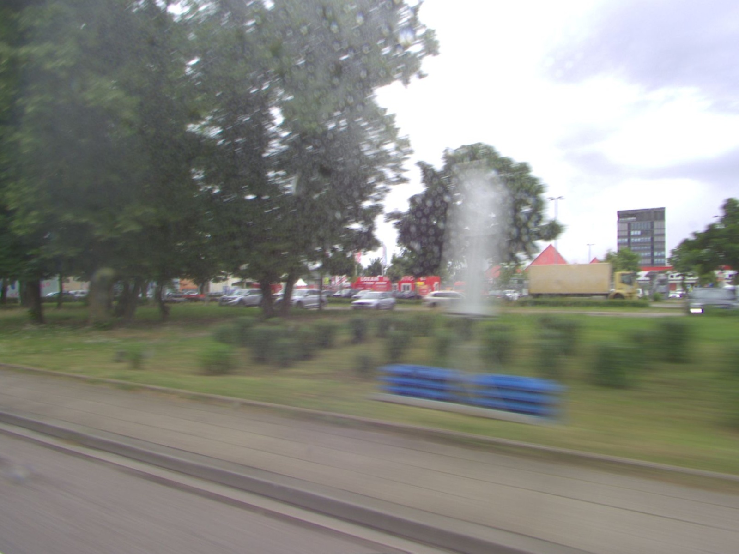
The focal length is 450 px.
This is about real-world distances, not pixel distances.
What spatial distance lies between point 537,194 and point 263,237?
12.4m

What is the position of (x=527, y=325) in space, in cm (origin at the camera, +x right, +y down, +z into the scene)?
(535, 158, 1520)

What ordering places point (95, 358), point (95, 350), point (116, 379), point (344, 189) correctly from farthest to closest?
point (344, 189) > point (95, 350) > point (95, 358) > point (116, 379)

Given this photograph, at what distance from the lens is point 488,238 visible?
17.9 feet

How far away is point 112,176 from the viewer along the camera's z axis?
51.1 ft

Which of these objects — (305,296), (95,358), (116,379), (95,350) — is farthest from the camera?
(305,296)

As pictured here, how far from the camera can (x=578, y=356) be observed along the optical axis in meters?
8.97

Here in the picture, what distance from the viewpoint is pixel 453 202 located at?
21.5m

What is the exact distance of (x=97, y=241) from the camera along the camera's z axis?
58.1ft

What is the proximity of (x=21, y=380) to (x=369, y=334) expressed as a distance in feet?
28.0

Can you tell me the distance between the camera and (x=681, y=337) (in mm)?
8186

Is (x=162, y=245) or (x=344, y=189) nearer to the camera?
(x=162, y=245)

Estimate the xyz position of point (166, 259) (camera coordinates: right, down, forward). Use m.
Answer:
(-8.19, -0.66, 18.43)

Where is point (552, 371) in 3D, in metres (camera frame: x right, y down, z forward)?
(2.85, 1.42, 7.00)

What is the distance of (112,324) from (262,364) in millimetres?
11362

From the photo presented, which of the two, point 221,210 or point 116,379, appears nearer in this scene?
point 116,379

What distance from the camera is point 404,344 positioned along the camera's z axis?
8.96 metres

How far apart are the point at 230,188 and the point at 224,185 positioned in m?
1.07

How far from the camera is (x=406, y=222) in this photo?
2357 cm

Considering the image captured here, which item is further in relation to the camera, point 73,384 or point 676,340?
point 676,340

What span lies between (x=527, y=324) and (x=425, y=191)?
893 cm

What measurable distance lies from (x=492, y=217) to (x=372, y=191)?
72.9 ft

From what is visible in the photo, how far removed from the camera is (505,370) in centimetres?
800
